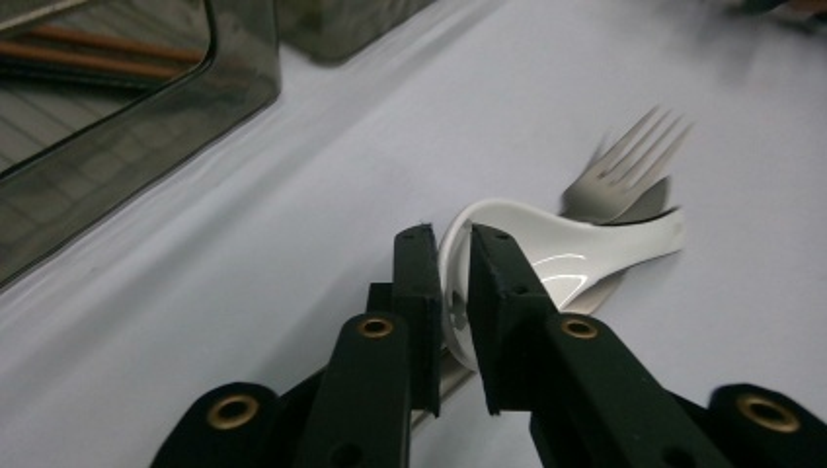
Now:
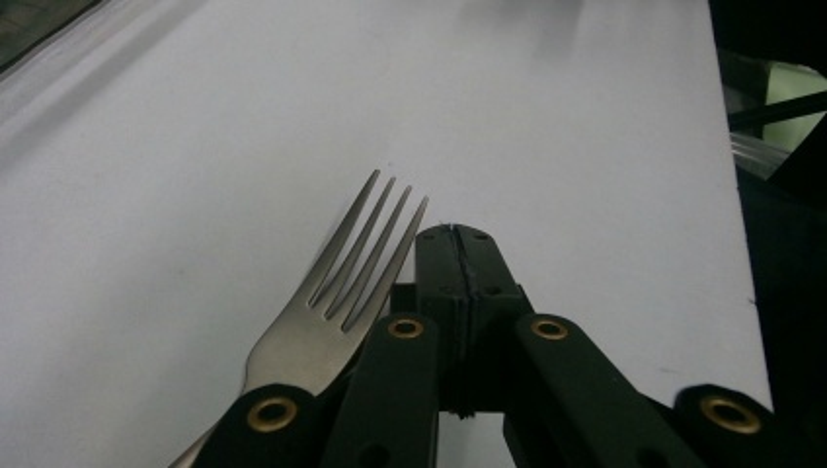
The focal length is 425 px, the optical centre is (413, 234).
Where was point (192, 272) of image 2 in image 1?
[519, 147]
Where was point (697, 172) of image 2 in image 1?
out of view
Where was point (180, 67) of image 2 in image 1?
[490, 41]
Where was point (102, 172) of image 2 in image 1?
[458, 86]
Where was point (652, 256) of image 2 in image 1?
[811, 216]
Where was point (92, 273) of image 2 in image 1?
[464, 134]
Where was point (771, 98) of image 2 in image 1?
out of view
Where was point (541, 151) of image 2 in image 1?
[727, 139]
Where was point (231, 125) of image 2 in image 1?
[526, 79]
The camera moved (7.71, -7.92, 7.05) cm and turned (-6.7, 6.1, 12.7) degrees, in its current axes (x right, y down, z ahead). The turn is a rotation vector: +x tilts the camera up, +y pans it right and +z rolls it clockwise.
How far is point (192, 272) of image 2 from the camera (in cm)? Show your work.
Match in image 1: (519, 147)
Lens distortion: small
Corrected for the turn = (519, 147) rotated by (6.7, -6.1, -12.7) degrees = (448, 79)
Disparity in x = 448 − 192 = 256 px
Pixels from centre = 448 − 413 = 35 px
Depth = (focal length × move right − pixels from centre × move ahead) / disparity = (425 × 7.71 − 35 × 7.05) / 256 = (3276.75 − 246.75) / 256 = 3030 / 256 = 11.8 cm
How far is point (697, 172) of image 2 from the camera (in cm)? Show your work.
Match in image 1: out of view, so can't triangulate
Estimated depth ≈ 16.7 cm
